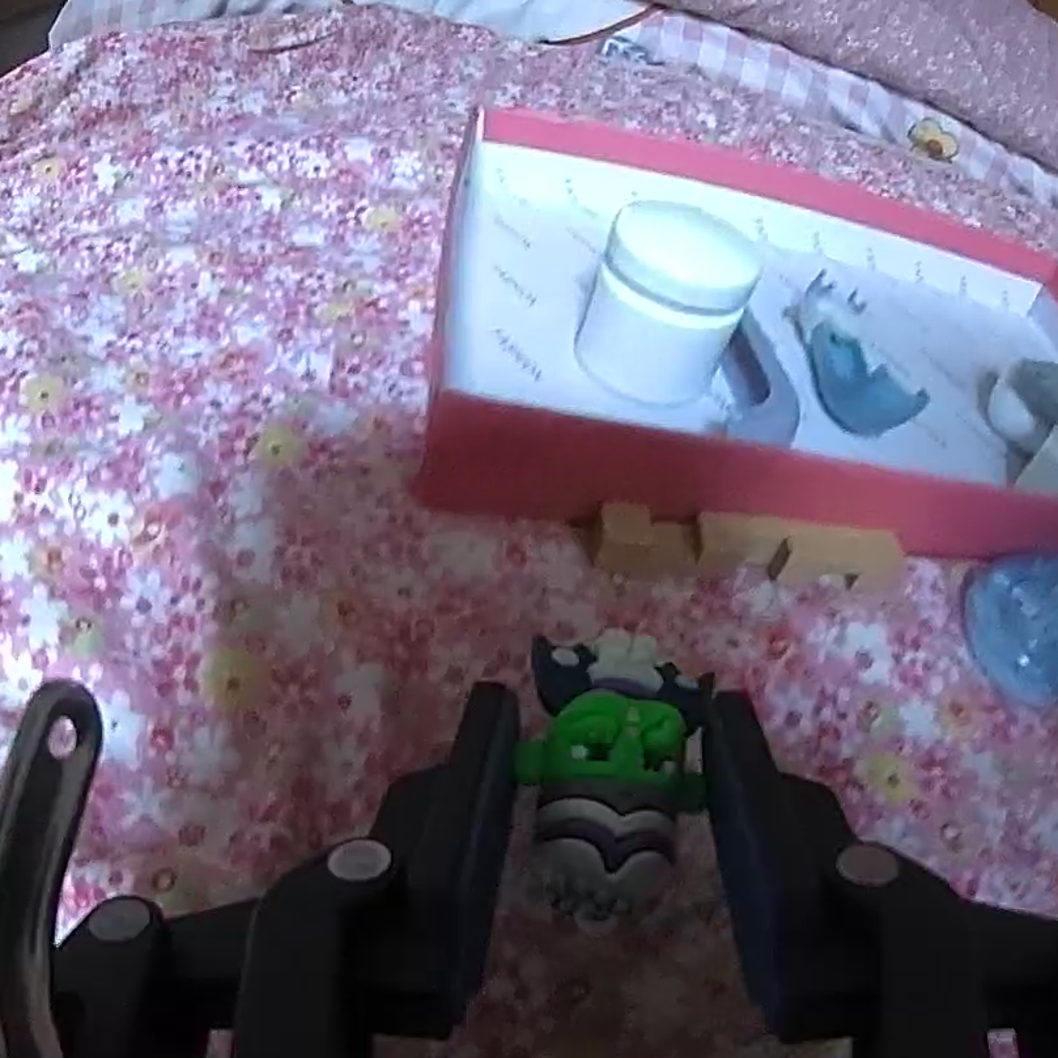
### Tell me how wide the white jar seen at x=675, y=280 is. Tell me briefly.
The white jar seen at x=675, y=280: about 3.8 cm.

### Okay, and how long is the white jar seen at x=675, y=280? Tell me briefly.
Roughly 5.4 cm at its longest.

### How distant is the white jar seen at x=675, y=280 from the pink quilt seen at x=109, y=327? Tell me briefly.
It comes to 15.5 cm.

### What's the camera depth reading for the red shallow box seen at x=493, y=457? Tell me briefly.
Close to 16.4 cm.

